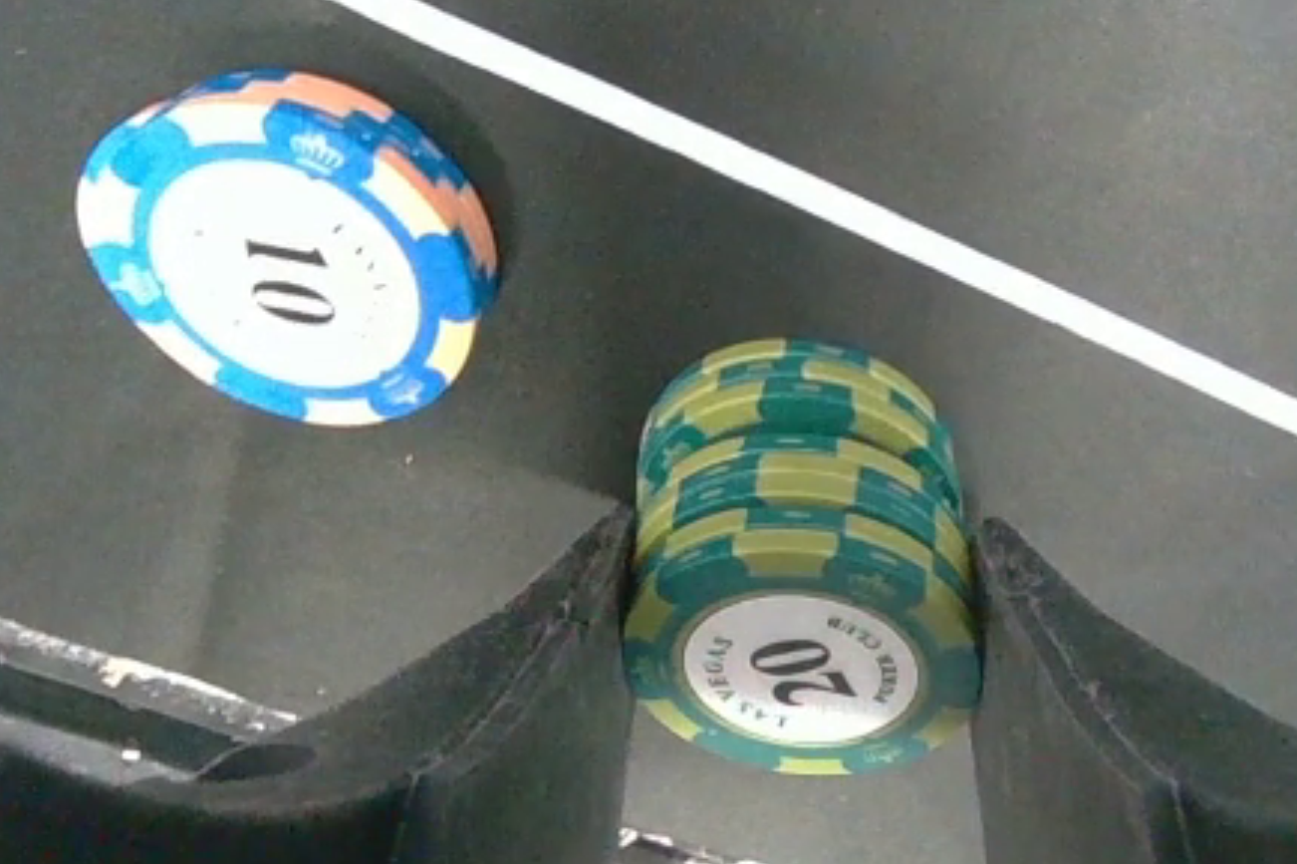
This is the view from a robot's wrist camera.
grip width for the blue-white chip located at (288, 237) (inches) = 1.6
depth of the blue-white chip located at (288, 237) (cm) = 11.9
